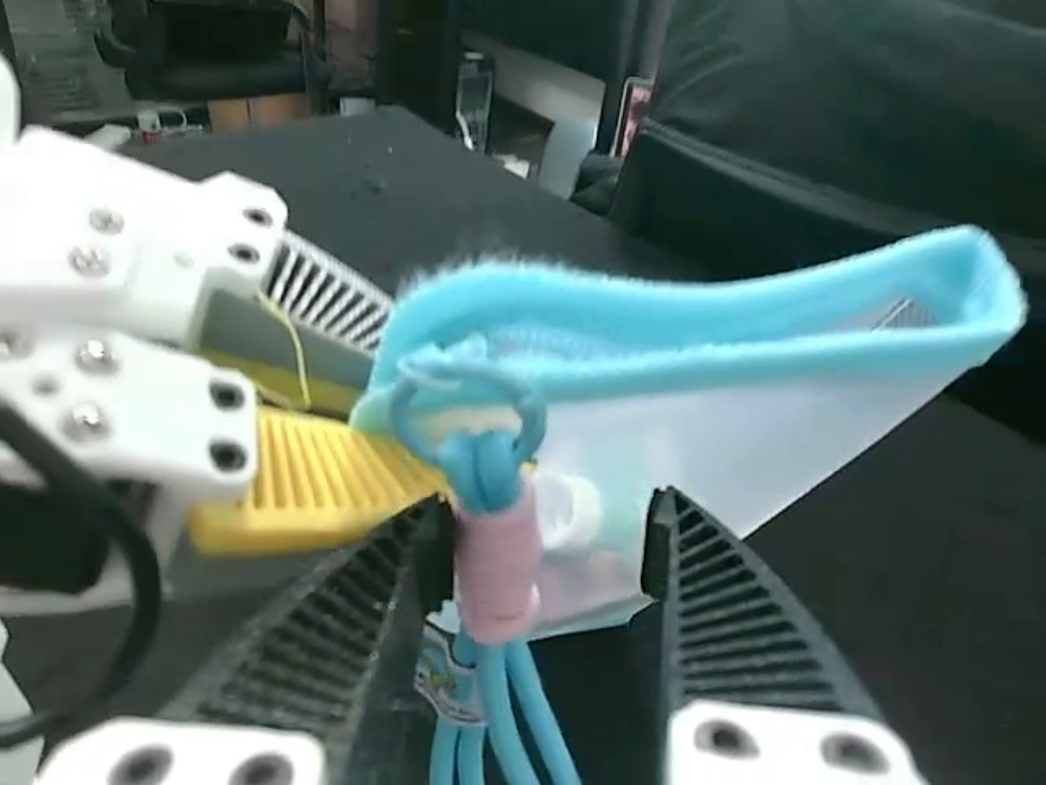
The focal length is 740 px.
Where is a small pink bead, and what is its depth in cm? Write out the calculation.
Location: (494, 566)
Edges: (455, 559), (541, 559)
Apparent size = 541 − 455 = 86 px
True size ≈ 1.6 cm
Depth = focal length × true size ÷ apparent size = 740 × 1.6 ÷ 86 = 13.8 cm
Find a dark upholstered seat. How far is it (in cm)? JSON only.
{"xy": [816, 113], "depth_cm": 53.7}
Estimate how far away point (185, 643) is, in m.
0.269
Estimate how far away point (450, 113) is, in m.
2.190
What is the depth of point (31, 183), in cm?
11.5
